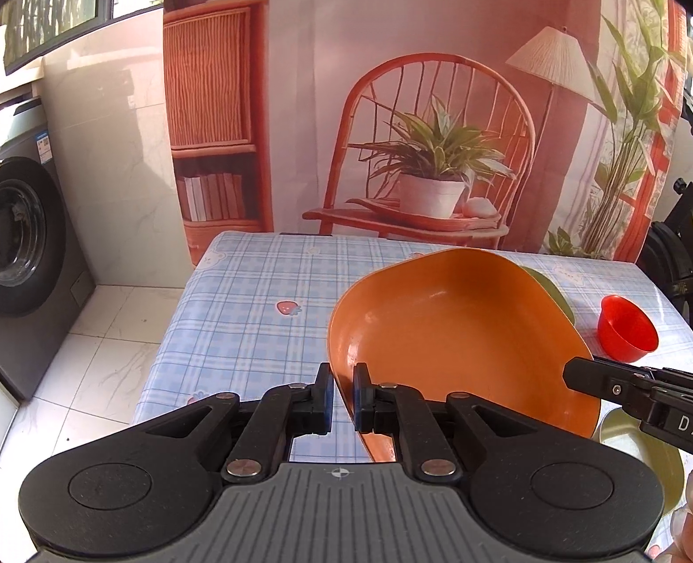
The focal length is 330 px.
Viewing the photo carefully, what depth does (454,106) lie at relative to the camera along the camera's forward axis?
1.756 ft

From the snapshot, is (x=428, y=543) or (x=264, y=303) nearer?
(x=428, y=543)

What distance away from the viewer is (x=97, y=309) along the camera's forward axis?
3.400 feet

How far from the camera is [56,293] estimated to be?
2.776 ft

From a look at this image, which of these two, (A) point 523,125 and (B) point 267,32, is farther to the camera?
(A) point 523,125

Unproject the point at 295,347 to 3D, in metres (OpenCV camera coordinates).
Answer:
(-0.055, 0.071, 0.348)

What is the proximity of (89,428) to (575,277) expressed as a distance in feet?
4.131

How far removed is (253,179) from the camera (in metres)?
0.613

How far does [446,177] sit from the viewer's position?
625mm

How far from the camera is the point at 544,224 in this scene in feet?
2.308

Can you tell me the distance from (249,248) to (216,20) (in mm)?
424

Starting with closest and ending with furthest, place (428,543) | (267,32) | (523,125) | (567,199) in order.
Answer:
1. (428,543)
2. (267,32)
3. (523,125)
4. (567,199)

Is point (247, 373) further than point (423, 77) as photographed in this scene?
No

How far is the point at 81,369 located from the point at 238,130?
3.066 feet

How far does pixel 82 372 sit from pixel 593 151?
160.1cm

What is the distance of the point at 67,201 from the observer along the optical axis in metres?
0.894

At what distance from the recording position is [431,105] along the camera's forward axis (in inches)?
21.10

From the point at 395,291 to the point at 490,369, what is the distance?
0.234ft

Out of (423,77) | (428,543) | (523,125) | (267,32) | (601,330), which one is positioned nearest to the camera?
(428,543)

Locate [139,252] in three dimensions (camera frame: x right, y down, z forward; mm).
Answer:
(-781, -116, 1069)

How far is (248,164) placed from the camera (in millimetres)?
594

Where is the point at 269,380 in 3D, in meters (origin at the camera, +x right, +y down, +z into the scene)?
(-0.076, 0.097, 0.310)

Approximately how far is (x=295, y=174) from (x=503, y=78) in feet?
1.496
